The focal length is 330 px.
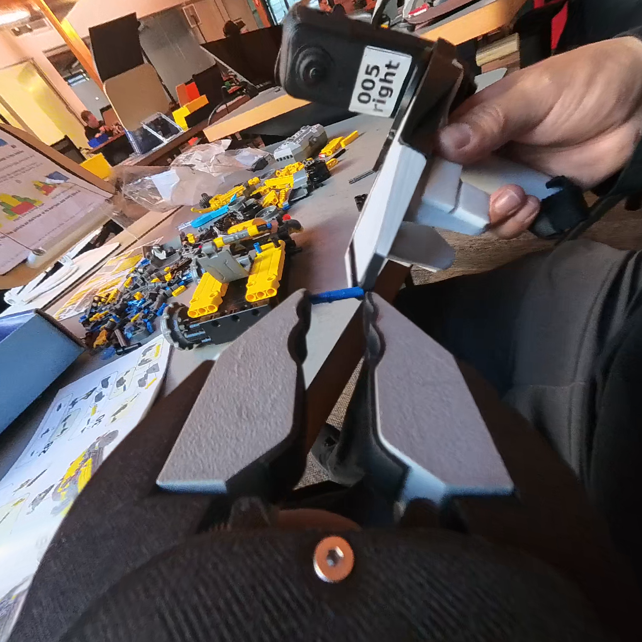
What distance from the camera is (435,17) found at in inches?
22.33

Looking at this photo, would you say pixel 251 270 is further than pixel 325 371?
Yes

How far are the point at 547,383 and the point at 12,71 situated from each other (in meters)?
7.87

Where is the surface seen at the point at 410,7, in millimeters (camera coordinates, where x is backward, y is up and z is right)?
(-679, 632, 183)

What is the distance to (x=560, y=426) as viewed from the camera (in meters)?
0.20

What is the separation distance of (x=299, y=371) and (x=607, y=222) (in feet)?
4.66

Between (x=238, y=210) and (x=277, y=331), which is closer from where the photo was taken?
(x=277, y=331)

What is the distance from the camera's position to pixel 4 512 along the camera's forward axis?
0.21m

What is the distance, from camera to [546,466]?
0.210ft

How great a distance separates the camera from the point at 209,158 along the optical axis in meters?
0.72

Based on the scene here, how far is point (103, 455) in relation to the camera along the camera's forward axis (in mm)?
209

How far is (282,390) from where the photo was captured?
0.09 meters

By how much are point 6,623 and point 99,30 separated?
218.5cm

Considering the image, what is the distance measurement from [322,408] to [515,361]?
0.19 metres

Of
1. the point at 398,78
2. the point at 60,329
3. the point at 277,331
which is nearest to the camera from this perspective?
the point at 277,331

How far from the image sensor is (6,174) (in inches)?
23.16

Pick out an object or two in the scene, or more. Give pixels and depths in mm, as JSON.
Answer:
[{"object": "propped picture sheet", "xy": [4, 195], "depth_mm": 565}, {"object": "short blue pin", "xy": [336, 296], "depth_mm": 147}]

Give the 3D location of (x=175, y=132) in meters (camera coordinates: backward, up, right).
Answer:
(-2.082, 1.128, -0.866)
